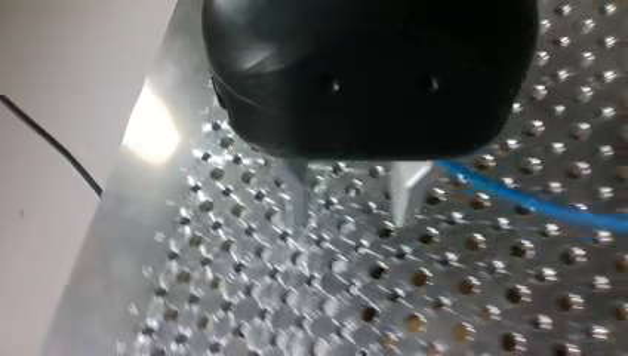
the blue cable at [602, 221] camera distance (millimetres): 200
